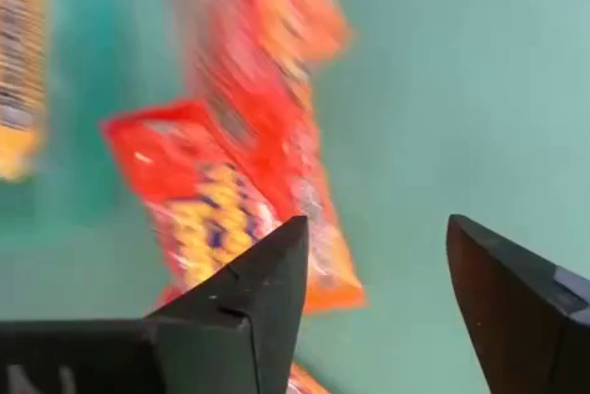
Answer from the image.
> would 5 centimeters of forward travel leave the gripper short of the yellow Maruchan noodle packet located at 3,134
Yes.
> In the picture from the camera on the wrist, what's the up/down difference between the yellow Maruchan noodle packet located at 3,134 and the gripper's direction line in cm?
up 0.4
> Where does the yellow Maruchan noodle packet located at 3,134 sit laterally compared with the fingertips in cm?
left 18.2
